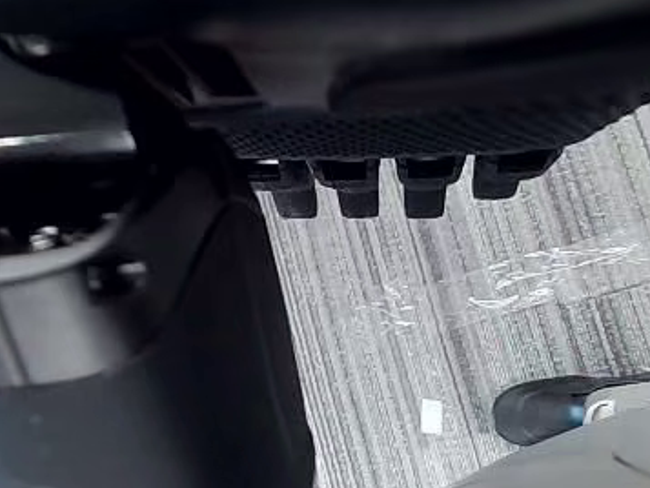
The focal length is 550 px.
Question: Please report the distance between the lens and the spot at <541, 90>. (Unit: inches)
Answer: 2.4 inches, roughly.

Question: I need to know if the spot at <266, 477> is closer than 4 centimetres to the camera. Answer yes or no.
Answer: no

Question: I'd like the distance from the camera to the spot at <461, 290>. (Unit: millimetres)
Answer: Somewhere near 615 millimetres.

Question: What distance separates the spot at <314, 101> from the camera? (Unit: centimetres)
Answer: Roughly 6.3 centimetres.

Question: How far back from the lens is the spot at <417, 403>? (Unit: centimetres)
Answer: That's 61.7 centimetres.

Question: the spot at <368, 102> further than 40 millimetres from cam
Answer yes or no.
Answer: yes

